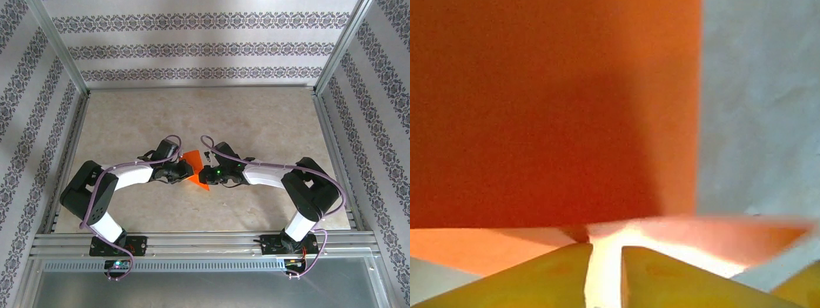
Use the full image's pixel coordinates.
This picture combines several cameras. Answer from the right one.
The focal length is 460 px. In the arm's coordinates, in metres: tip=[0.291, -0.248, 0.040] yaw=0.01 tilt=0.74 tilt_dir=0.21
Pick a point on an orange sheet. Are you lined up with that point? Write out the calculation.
Orange sheet: at (471, 13)
Going straight down, the gripper lands at: (540, 217)
Gap right in the picture ≈ -0.012 m
Gap up in the picture ≈ 0.050 m
Picture right, in the arm's axes = (cos(yaw), sin(yaw)) = (cos(0.01), sin(0.01)) = (1.000, 0.010)
Picture up, in the arm's axes = (-sin(yaw), cos(yaw)) = (-0.010, 1.000)
Move = gap right × picture right + gap up × picture up = -0.012 × (1.000, 0.010) + 0.050 × (-0.010, 1.000) = (-0.013, 0.050) m
Target = tip + move = (0.291, -0.248) + (-0.013, 0.050) = (0.278, -0.198) m
Distance to move = √((-0.013)² + 0.050²) = 0.052 m
Lined up (within 0.02 m)? 0.052 ≥ 0.02, so no
